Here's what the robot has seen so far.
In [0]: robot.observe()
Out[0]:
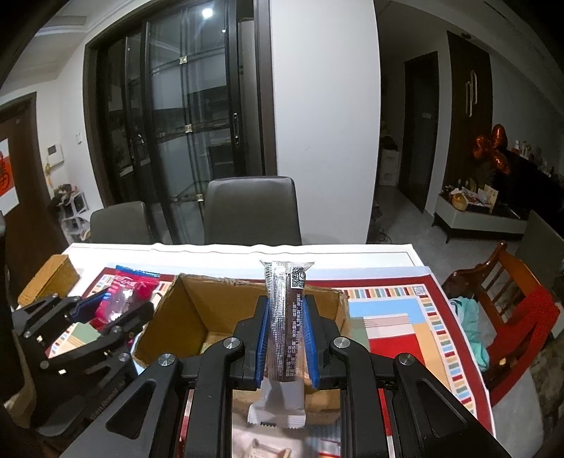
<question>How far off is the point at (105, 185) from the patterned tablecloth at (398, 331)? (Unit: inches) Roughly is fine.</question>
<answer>about 85 inches</answer>
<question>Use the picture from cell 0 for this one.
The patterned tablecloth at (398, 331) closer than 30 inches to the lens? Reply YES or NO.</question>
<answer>YES</answer>
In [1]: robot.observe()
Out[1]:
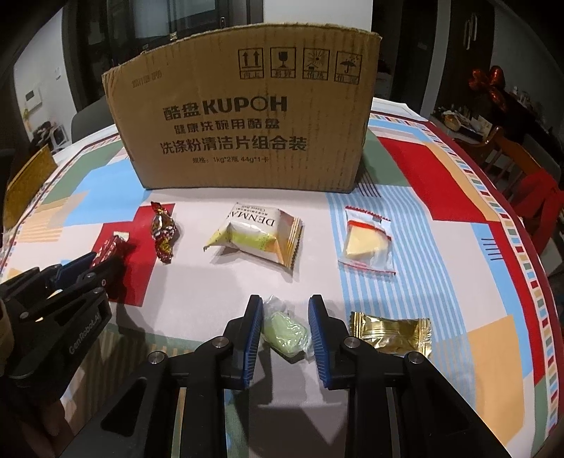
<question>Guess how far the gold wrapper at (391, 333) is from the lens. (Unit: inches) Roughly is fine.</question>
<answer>about 4 inches</answer>
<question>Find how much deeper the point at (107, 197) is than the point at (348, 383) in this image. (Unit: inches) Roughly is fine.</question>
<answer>about 6 inches</answer>
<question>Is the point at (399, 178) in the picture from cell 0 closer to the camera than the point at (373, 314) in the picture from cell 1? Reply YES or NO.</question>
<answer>NO</answer>
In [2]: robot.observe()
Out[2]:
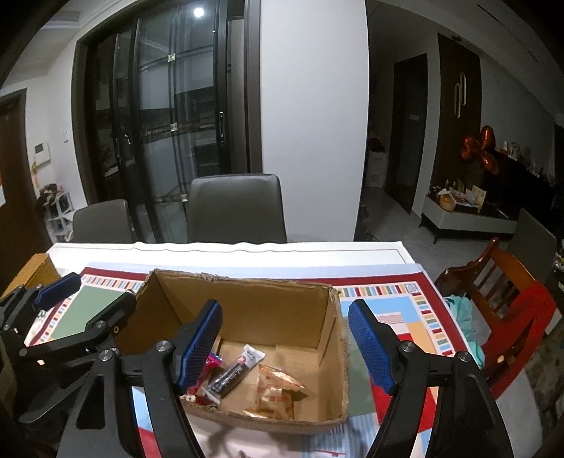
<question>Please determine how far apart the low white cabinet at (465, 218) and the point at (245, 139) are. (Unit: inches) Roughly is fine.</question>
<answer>about 87 inches</answer>
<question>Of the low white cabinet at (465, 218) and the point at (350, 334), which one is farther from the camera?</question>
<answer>the low white cabinet at (465, 218)</answer>
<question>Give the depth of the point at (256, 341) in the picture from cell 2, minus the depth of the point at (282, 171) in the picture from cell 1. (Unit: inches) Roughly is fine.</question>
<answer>5 inches</answer>
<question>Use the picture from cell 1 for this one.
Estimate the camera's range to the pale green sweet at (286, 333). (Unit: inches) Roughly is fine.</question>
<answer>about 4 inches</answer>
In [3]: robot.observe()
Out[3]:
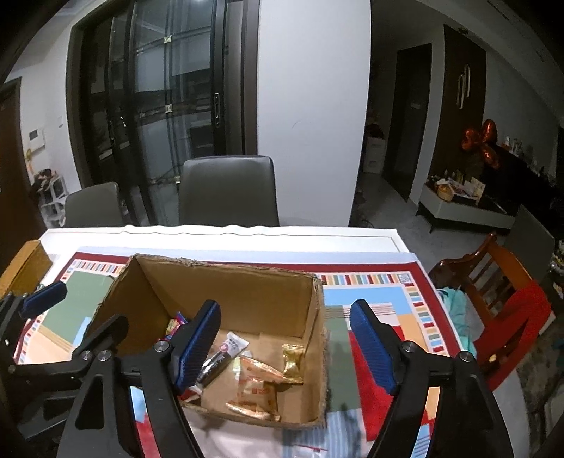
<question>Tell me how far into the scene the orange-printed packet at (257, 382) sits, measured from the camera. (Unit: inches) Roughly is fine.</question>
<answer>about 8 inches</answer>
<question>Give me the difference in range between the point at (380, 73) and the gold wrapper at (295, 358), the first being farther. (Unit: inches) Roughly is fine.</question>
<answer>about 84 inches</answer>
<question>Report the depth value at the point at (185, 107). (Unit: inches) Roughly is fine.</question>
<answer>about 41 inches</answer>
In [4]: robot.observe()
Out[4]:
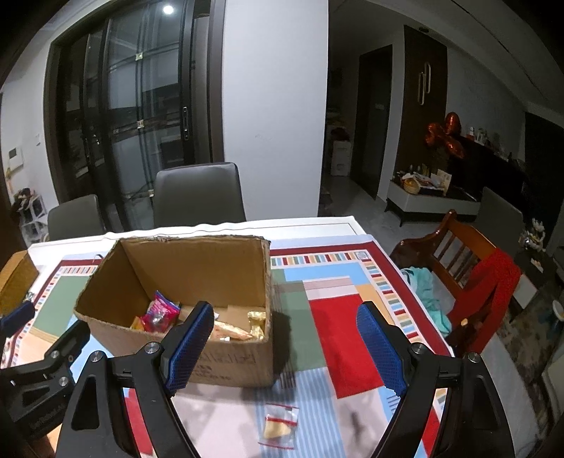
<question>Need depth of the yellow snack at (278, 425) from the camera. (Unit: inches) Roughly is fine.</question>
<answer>about 8 inches</answer>
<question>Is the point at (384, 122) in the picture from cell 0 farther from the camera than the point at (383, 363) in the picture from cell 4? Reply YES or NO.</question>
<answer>YES</answer>
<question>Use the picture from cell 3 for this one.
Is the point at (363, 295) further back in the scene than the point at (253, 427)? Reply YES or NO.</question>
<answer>YES</answer>
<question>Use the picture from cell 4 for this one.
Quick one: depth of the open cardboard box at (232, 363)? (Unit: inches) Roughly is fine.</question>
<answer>about 7 inches</answer>
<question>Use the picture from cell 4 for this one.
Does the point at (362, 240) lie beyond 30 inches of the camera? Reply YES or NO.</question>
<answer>NO</answer>
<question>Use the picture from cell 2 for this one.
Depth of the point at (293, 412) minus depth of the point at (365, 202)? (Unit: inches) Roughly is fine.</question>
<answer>about -99 inches</answer>
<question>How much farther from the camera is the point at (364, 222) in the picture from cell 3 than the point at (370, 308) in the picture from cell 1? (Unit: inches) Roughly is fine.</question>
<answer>71 inches</answer>
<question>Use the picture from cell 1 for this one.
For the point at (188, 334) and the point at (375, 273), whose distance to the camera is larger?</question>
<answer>the point at (375, 273)</answer>
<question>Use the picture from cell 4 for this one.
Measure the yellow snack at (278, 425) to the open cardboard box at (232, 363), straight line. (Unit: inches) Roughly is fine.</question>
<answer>about 5 inches</answer>
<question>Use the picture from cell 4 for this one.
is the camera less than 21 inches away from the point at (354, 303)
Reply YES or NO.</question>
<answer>YES</answer>
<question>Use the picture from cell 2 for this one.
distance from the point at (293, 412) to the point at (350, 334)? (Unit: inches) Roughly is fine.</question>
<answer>about 7 inches</answer>
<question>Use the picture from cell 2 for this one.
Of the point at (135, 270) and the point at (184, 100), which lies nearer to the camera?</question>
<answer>the point at (135, 270)</answer>
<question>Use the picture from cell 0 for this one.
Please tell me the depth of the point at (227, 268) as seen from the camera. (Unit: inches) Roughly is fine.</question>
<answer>about 21 inches</answer>
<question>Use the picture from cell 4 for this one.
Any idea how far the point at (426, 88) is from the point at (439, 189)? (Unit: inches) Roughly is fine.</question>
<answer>about 45 inches</answer>
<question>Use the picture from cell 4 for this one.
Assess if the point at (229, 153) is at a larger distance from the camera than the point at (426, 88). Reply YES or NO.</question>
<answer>NO</answer>
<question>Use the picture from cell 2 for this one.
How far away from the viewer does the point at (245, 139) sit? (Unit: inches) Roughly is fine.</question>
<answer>about 47 inches</answer>
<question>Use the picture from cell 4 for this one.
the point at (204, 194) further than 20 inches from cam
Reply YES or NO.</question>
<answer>YES</answer>
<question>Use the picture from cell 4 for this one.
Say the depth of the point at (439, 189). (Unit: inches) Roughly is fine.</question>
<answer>about 76 inches</answer>
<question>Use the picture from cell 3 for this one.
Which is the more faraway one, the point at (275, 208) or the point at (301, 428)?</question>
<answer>the point at (275, 208)</answer>
